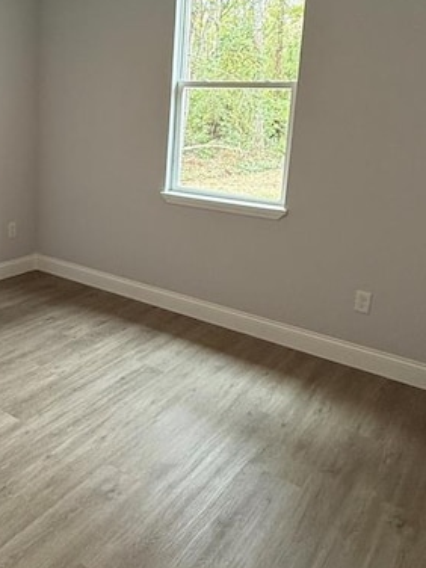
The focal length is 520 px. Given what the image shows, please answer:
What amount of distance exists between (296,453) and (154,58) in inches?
98.7

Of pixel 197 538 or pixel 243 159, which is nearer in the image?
pixel 197 538

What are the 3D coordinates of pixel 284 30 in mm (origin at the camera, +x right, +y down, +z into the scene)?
(406, -1502, 2977)

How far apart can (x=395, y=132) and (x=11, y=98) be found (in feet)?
8.89

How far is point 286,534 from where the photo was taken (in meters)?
1.99

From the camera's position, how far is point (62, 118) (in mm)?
3811

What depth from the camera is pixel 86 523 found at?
1867 millimetres

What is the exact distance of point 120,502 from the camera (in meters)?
1.99

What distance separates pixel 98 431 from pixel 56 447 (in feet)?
0.69

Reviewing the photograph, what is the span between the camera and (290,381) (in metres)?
2.98

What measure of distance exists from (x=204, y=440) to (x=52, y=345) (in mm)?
1165

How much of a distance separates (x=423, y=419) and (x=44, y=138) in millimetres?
3185

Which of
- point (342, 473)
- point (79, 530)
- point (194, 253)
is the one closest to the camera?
point (79, 530)

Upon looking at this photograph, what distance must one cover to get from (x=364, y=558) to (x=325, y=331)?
1.45 metres

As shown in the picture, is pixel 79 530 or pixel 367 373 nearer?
pixel 79 530

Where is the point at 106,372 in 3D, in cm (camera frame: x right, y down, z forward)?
(-60, 46, 284)

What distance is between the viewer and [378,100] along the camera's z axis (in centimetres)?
278

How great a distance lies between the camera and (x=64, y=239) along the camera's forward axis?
13.5ft

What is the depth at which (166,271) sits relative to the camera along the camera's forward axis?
12.1 feet

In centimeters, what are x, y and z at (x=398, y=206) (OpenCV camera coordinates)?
(93, -44, 287)

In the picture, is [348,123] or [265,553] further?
[348,123]

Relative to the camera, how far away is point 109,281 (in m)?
3.96

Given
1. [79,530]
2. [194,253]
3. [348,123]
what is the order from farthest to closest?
[194,253] → [348,123] → [79,530]
